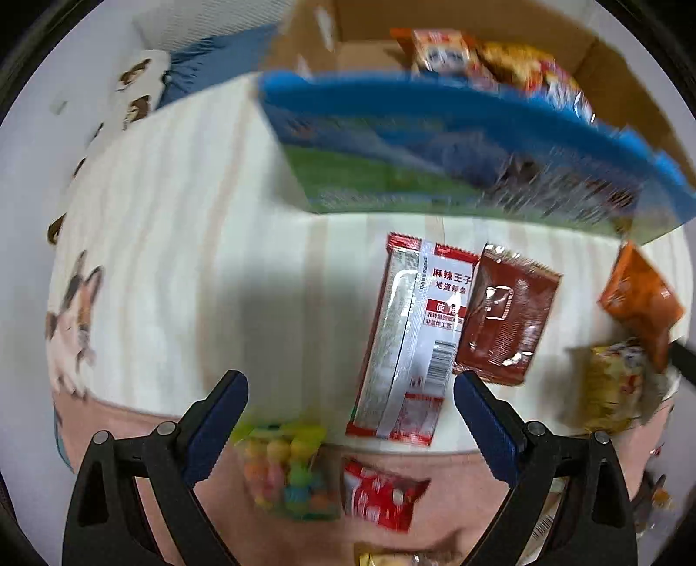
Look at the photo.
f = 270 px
Prompt: Please give distance of the brown sachet seen at column 509, row 314 from the candy pack seen at column 287, row 466.
1) 60 mm
2) 104 mm
3) 34 mm
4) 180 mm
Response: 4

Prompt: Say the depth of the striped cream blanket seen at column 183, row 227.
1) 515 mm
2) 103 mm
3) 176 mm
4) 301 mm
Response: 3

Prompt: How far is the striped cream blanket seen at column 183, row 227 away from the red-white packet seen at column 409, row 344?
1) 104 mm
2) 57 mm
3) 187 mm
Response: 3

Prompt: Estimate how far from the lens the small red pack seen at column 379, row 496 is.
1) 231 mm
2) 149 mm
3) 358 mm
Response: 2

Prompt: How far is the brown sachet seen at column 509, row 314 from me, looking through this camera?
1) 228 mm
2) 151 mm
Response: 2

